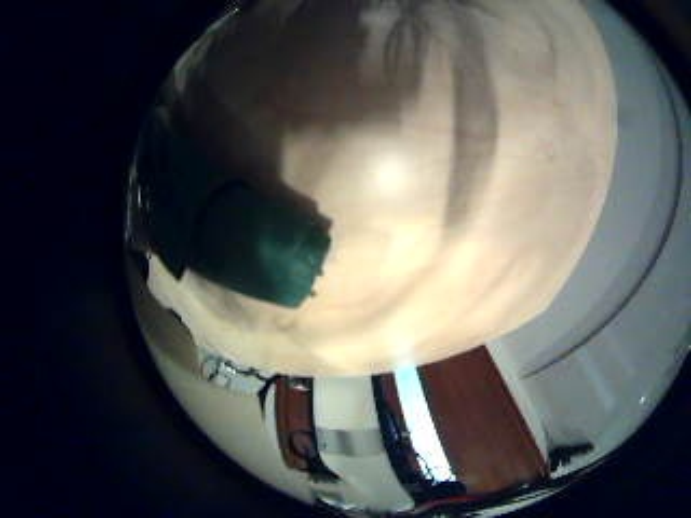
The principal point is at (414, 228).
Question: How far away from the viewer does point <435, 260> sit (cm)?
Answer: around 7.0 cm

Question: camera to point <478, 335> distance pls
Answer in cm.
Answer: around 14.5 cm

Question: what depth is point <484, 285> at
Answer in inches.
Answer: around 3.6 in

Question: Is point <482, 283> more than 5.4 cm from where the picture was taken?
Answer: yes

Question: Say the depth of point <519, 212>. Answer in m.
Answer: around 0.068 m

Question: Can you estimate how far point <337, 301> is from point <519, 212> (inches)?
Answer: around 3.8 in

